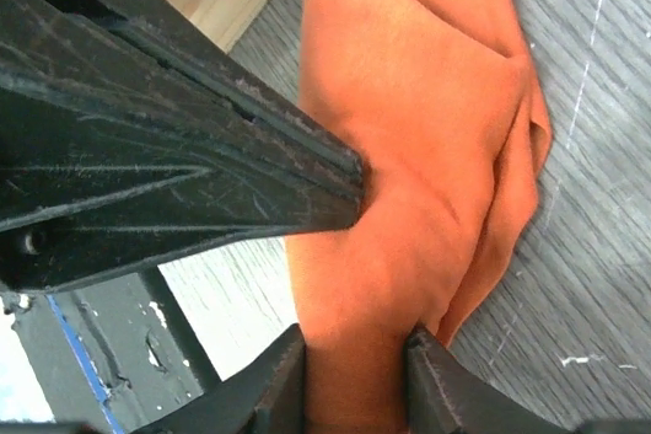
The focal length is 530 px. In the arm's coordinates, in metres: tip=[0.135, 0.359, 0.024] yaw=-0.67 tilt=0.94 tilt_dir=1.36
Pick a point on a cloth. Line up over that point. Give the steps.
Cloth: at (418, 73)
Where the gripper would land: (382, 330)
Offset right in the picture ≈ 0.025 m
Offset up in the picture ≈ 0.065 m
Picture right, in the arm's axes = (cos(yaw), sin(yaw)) = (cos(-0.67), sin(-0.67)) = (0.784, -0.621)
Picture up, in the arm's axes = (-sin(yaw), cos(yaw)) = (0.621, 0.784)
Move = offset right * picture right + offset up * picture up = 0.025 * (0.784, -0.621) + 0.065 * (0.621, 0.784) = (0.060, 0.035) m
New position = tip + move = (0.135, 0.359) + (0.060, 0.035) = (0.195, 0.394) m
Distance to move = sqrt(0.060^2 + 0.035^2) = 0.069 m
Already lined up (within 0.02 m)? 0.069 >= 0.02, so no
